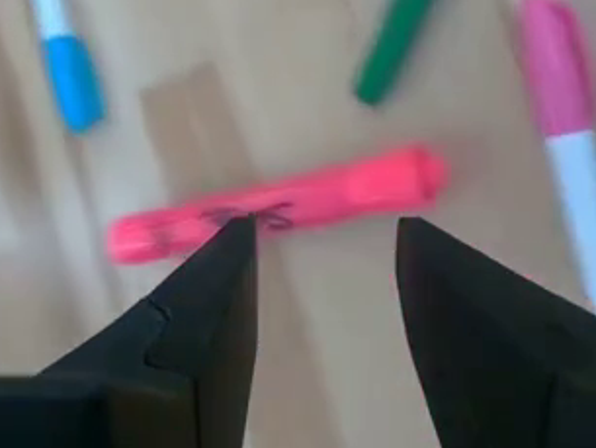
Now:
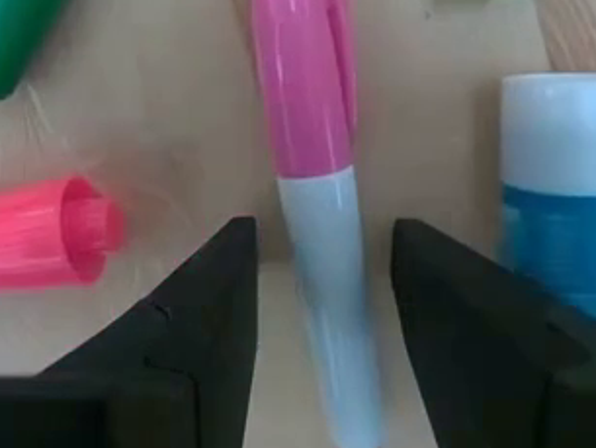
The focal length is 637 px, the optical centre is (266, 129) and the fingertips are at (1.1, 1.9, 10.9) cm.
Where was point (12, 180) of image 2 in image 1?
[386, 149]
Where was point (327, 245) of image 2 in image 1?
[576, 176]
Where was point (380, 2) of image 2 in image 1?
out of view
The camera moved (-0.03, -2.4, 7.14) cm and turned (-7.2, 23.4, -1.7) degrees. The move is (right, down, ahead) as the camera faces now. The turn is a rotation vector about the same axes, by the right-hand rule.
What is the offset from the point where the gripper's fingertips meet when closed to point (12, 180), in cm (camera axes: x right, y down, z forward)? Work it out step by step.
Same point in image 1: (386, 149)
Lens distortion: small
Corrected for the turn = (386, 149) rotated by (7.2, -23.4, 1.7) degrees = (122, 67)
Shift in y = 67 − 180 = -113 px
Pixels from centre = 67 − 129 = -62 px
Depth = (focal length × move down − pixels from centre × move ahead) / shift = (637 × (-2.4) − (-62) × 7.14) / (-113) = (-1528.8 − (-442.68)) / (-113) = -1086.12 / (-113) = 9.6 cm
Right of the camera = (x − centre x) × depth / focal length = (12 − 266) × 9.6 / 637 = -3.8 cm
Down from the camera = (y − centre y) × depth / focal length = (180 − 129) × 9.6 / 637 = 0.8 cm
From the fingertips = (right, down, depth) − fingertips = (-3.8, 0.8, 9.6) − (1.1, 1.9, 10.9) = (-4.9, -1.1, -1.3) cm
Would the fingertips close on that exact spot? maybe
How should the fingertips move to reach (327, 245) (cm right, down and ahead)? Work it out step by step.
Same point in image 1: (576, 176)
Lens distortion: small
Corrected for the turn = (576, 176) rotated by (7.2, -23.4, 1.7) degrees = (294, 99)
Shift in y = 99 − 245 = -146 px
Pixels from centre = 99 − 129 = -30 px
Depth = (focal length × move down − pixels from centre × move ahead) / shift = (637 × (-2.4) − (-30) × 7.14) / (-146) = (-1528.8 − (-214.2)) / (-146) = -1314.6 / (-146) = 9.0 cm
Right of the camera = (x − centre x) × depth / focal length = (327 − 266) × 9.0 / 637 = 0.9 cm
Down from the camera = (y − centre y) × depth / focal length = (245 − 129) × 9.0 / 637 = 1.6 cm
From the fingertips = (right, down, depth) − fingertips = (0.9, 1.6, 9.0) − (1.1, 1.9, 10.9) = (-0.2, -0.3, -1.9) cm
Would the fingertips close on that exact spot? yes
